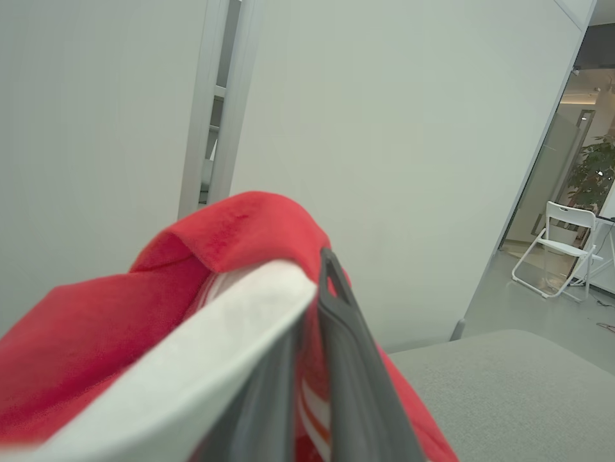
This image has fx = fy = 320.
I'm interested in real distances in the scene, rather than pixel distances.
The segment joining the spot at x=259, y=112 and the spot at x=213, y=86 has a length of 90 millimetres.
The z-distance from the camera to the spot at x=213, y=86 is 515 millimetres.
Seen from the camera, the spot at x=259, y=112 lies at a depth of 564 millimetres.
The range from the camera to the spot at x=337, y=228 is 746 millimetres.
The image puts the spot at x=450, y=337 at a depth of 1196 millimetres.
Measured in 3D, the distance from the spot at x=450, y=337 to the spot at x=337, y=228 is 769 millimetres.
